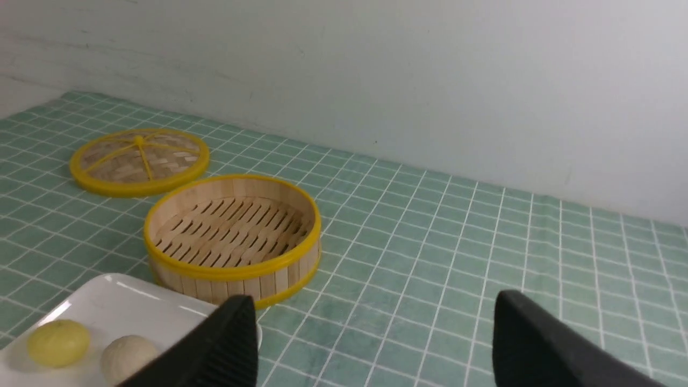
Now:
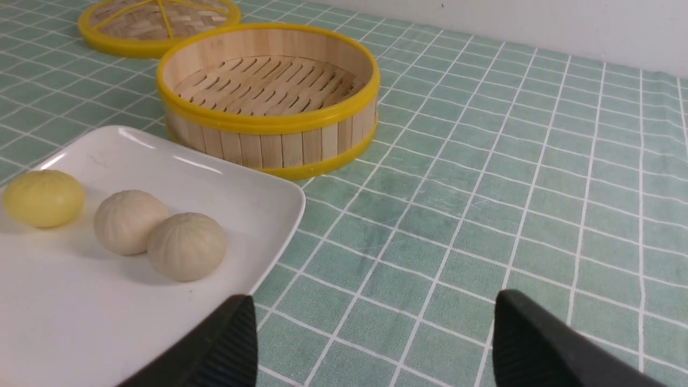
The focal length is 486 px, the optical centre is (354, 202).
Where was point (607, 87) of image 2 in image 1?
[504, 211]
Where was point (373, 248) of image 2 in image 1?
[315, 369]
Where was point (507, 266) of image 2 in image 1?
[416, 378]
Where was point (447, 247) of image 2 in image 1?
[372, 364]
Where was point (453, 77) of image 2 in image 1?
[384, 206]
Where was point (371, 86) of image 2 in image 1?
[313, 233]
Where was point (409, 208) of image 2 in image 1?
[344, 331]
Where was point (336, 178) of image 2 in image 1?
[287, 307]
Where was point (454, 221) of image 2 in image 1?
[378, 341]
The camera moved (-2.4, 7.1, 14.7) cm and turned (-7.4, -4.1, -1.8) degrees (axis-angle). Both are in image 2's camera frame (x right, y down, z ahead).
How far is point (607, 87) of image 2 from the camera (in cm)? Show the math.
Match in image 1: (504, 211)
Lens distortion: small
Without the rotation = (504, 211) rotated by (7.4, 4.1, 1.8) degrees = (545, 153)
Disparity in y = 153 - 87 = 66 px
Pixels from centre = 153 - 202 = -49 px
Depth = (focal length * move down - pixels from centre * move ahead) / disparity = (486 * 7.1 - (-49) * 14.7) / 66 = (3450.6 - (-720.3)) / 66 = 4170.9 / 66 = 63.2 cm
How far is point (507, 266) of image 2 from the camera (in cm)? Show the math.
Match in image 1: (416, 378)
Lens distortion: small
Without the rotation = (416, 378) rotated by (7.4, 4.1, 1.8) degrees = (444, 314)
Disparity in x = 444 - 507 = -63 px
Pixels from centre = 444 - 354 = 90 px
Depth = (focal length * move right - pixels from centre * move ahead) / disparity = (486 * (-2.4) - 90 * 14.7) / (-63) = (-1166.4 - 1323) / (-63) = -2489.4 / (-63) = 39.5 cm
